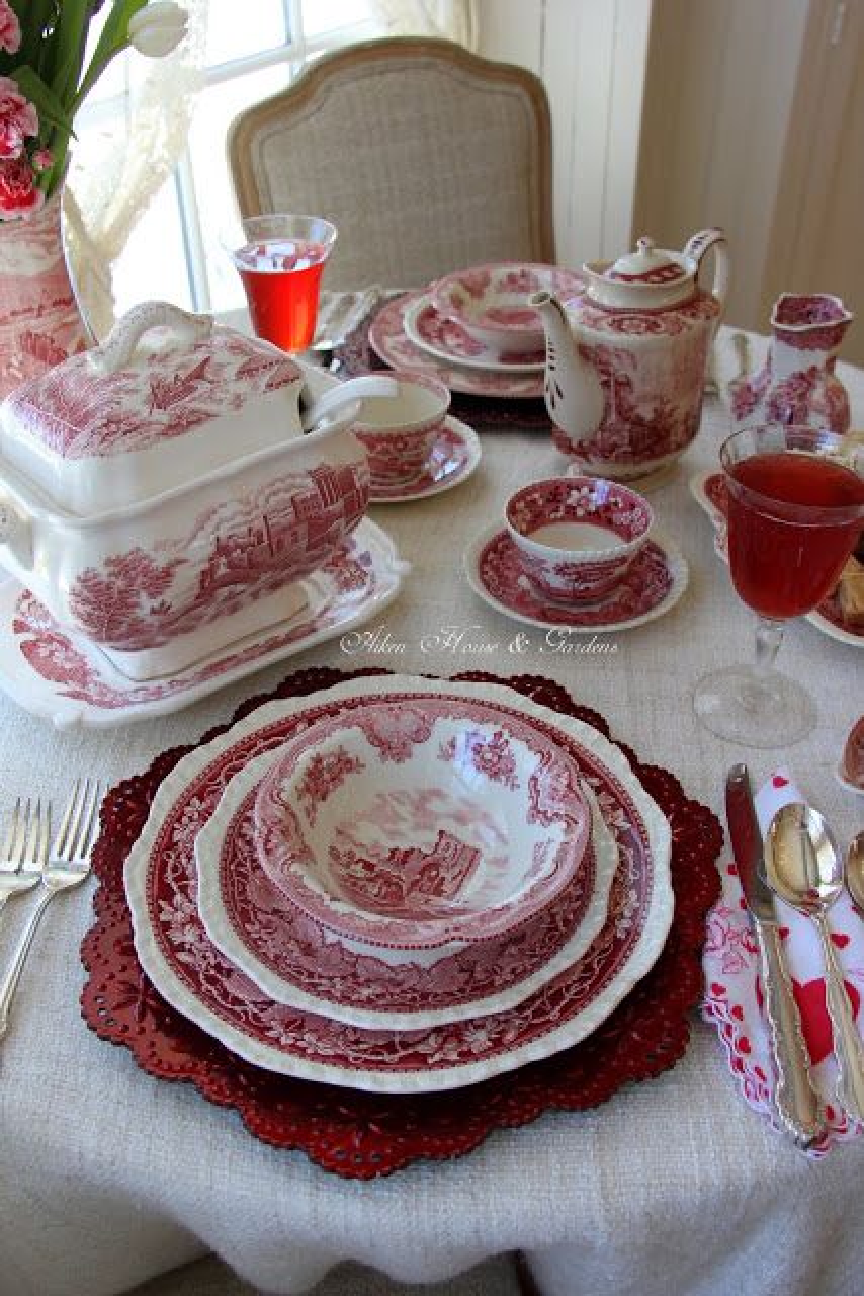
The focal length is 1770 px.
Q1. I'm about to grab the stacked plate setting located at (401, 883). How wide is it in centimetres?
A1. Best guess: 27.0 centimeters.

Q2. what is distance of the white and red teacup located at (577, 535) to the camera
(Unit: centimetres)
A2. That's 115.3 centimeters.

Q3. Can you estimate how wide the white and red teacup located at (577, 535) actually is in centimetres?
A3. Close to 8.9 centimeters.

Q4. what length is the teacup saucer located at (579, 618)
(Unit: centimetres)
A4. Around 13.8 centimeters, longest side.

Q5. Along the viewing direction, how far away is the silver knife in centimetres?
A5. 85.3 centimeters or so.

